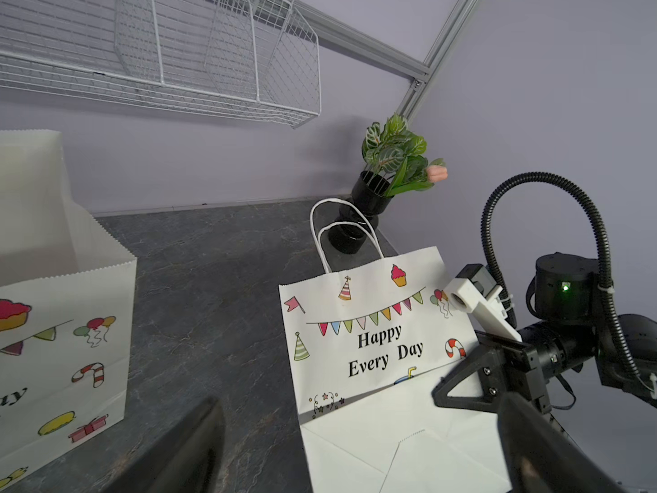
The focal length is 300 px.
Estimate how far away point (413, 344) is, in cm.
32.4
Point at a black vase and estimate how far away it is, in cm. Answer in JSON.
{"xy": [347, 239], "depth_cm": 74.0}
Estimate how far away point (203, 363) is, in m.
0.439
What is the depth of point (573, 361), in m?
0.327
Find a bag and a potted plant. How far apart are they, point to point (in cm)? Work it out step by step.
Bag: at (25, 344), depth ≈ 19.7 cm
Potted plant: at (398, 171), depth ≈ 65.4 cm
Difference across the image ≈ 36.8 cm
Depth difference = 65.4 − 19.7 = 45.7 cm
Distance = √(difference across the image² + depth difference²) = √(36.8² + 45.7²) = 58.7 cm
